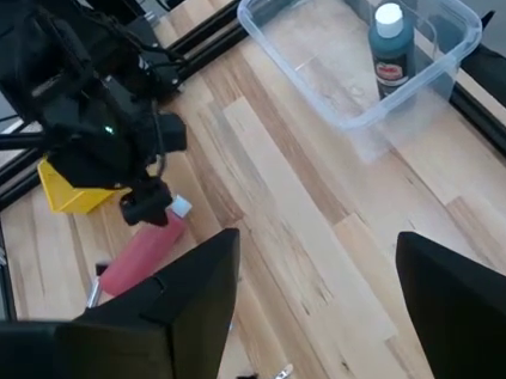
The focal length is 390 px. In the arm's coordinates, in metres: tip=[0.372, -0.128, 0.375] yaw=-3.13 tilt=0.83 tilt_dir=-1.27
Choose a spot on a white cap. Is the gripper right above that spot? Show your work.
White cap: at (390, 23)
Going straight down, the gripper lands at: (393, 330)
Gap right in the picture: about 0.038 m
Gap up in the picture: about 0.290 m
Picture right, in the arm's axes = (cos(yaw), sin(yaw)) = (cos(-3.13), sin(-3.13)) = (-1.000, -0.012)
Picture up, in the arm's axes = (-sin(yaw), cos(yaw)) = (0.012, -1.000)
Move = gap right * picture right + gap up * picture up = 0.038 * (-1.000, -0.012) + 0.290 * (0.012, -1.000) = (-0.035, -0.290) m
Target = tip + move = (0.372, -0.128) + (-0.035, -0.290) = (0.337, -0.418) m
Distance to move = sqrt((-0.035)^2 + (-0.290)^2) = 0.292 m
Lined up (within 0.02 m)? 0.292 >= 0.02, so no
